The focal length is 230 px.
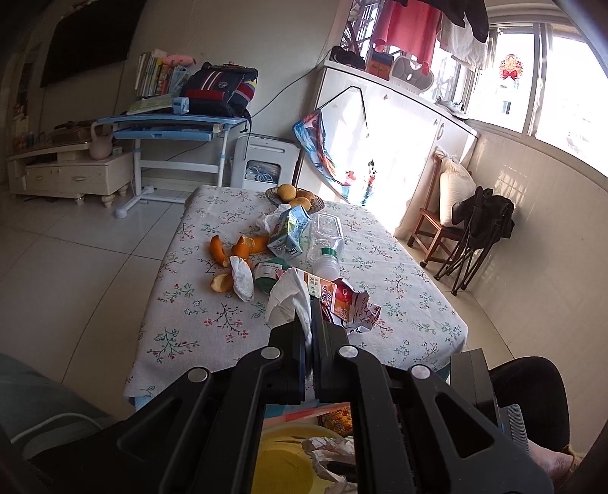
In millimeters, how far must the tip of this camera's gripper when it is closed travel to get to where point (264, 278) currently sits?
181

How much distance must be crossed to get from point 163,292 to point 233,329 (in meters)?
0.106

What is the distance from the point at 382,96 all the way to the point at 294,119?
0.557m

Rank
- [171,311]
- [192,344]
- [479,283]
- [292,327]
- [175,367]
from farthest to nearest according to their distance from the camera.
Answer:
[479,283] > [171,311] > [192,344] > [175,367] > [292,327]

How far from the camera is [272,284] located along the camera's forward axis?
0.995 ft

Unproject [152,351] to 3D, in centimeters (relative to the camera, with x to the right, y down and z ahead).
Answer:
(-15.5, 10.7, 18.9)

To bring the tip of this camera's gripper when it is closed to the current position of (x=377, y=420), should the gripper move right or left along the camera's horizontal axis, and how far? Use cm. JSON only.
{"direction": "right", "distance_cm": 1.9}

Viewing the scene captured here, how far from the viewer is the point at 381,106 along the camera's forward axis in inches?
42.85

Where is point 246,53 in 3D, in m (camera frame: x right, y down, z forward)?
(-0.341, -1.174, 1.025)

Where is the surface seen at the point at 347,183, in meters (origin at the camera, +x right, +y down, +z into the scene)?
(0.256, -0.364, 1.288)

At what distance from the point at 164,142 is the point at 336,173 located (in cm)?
112.4

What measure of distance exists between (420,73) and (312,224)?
61.66 inches

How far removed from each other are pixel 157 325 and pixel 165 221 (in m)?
1.115

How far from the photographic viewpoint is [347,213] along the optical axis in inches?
24.41

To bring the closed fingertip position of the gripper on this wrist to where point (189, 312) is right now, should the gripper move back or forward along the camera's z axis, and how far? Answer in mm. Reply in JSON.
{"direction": "forward", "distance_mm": 119}

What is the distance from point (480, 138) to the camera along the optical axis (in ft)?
4.006

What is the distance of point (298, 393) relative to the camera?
65 millimetres

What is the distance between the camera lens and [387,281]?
39.8 cm

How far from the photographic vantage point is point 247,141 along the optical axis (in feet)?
3.714

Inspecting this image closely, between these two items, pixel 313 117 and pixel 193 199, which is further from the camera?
pixel 313 117

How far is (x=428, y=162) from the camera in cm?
130.7

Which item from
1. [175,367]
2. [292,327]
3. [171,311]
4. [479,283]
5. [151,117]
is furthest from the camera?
[479,283]

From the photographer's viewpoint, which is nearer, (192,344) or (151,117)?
(192,344)

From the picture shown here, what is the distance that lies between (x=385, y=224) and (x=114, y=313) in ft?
5.186

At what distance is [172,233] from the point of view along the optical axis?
1066 millimetres

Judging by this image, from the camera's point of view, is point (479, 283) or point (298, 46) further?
point (479, 283)

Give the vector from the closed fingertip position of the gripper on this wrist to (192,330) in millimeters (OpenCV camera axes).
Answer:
(-122, 57, 99)
